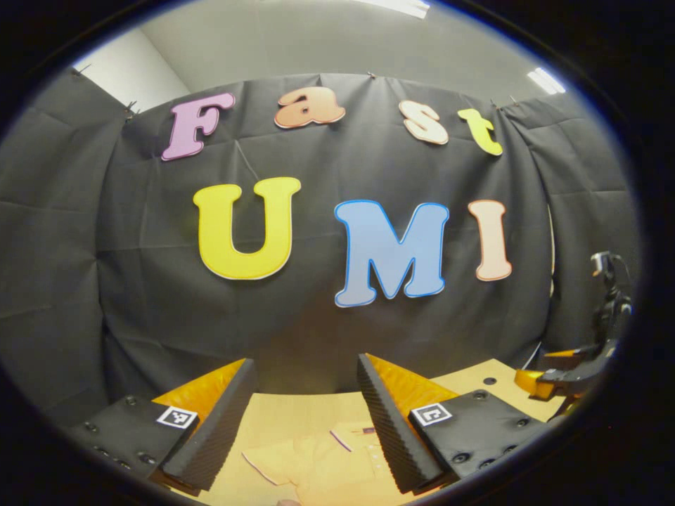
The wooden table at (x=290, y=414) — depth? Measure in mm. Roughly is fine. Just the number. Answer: 481
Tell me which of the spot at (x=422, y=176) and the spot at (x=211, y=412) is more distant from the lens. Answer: spot at (x=422, y=176)
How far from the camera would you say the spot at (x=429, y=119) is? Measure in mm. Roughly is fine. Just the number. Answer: 836
